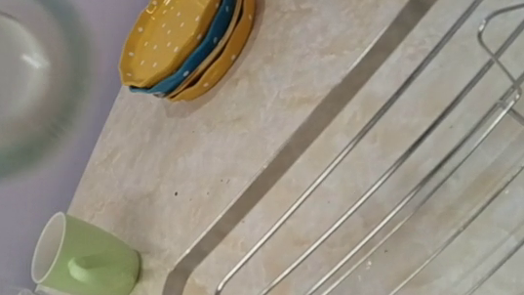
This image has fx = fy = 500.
Suppose a robot must pull the dish rack located at <463, 288>, not push it, so it lines up with the image centre. Which side of the dish rack located at <463, 288> should the gripper hold, left or right? Answer in JSON.
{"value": "left"}
If this photo were flipped horizontally, which side would the pale green mug be on, right or left? Answer in JSON.
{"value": "right"}
